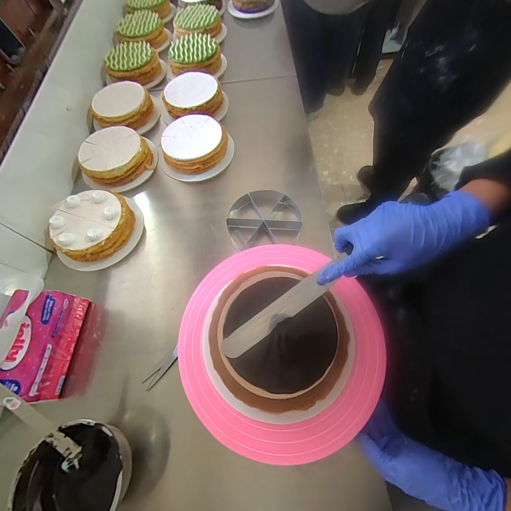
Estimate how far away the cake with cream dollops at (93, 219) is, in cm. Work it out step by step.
Edge pixels: (49, 225), (134, 225)
Physical size ≈ 20.4 cm
Size in pixels = 134 - 49 = 85 px
Focal length ≈ 250 px
Distance = focal length · physical size / size in pixels = 250 · 20.4 / 85 = 60.0 cm
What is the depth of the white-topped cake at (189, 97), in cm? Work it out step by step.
Edge pixels: (162, 96), (223, 96)
Physical size ≈ 18.9 cm
Size in pixels = 223 - 162 = 61 px
Distance = focal length · physical size / size in pixels = 250 · 18.9 / 61 = 77.5 cm
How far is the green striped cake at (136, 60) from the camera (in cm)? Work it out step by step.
Edge pixels: (103, 63), (161, 63)
Physical size ≈ 20.1 cm
Size in pixels = 161 - 103 = 58 px
Distance = focal length · physical size / size in pixels = 250 · 20.1 / 58 = 86.6 cm
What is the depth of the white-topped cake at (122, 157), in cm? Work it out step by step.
Edge pixels: (77, 158), (156, 158)
Physical size ≈ 21.9 cm
Size in pixels = 156 - 77 = 79 px
Distance = focal length · physical size / size in pixels = 250 · 21.9 / 79 = 69.3 cm
